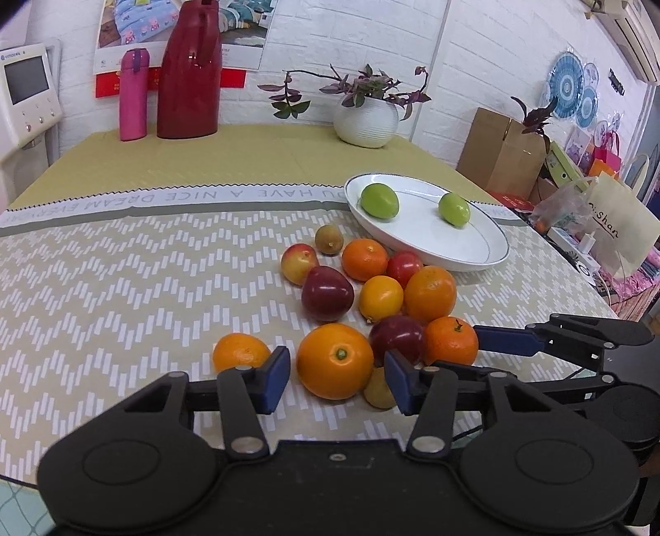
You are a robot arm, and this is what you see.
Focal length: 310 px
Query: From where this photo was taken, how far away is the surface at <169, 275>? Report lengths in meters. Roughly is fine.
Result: Somewhere near 0.22 m.
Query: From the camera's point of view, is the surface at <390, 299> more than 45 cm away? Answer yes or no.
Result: no
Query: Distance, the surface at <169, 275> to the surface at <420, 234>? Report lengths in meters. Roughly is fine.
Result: approx 0.26 m
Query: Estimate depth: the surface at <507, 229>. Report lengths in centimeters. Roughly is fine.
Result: 44 cm, roughly.
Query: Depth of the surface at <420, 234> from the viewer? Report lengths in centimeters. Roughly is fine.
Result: It's about 33 cm away.
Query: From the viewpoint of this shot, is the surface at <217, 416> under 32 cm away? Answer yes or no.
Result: yes
